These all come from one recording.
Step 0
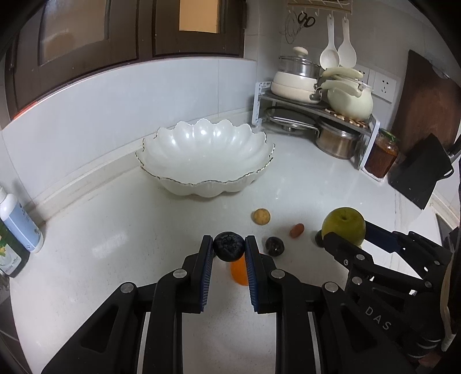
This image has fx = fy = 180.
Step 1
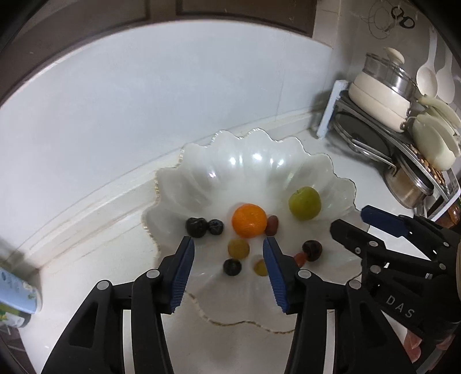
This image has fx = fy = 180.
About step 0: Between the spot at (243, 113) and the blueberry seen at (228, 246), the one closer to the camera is the blueberry seen at (228, 246).
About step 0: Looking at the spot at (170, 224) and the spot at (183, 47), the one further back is the spot at (183, 47).
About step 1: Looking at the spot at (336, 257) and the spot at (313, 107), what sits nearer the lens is the spot at (336, 257).
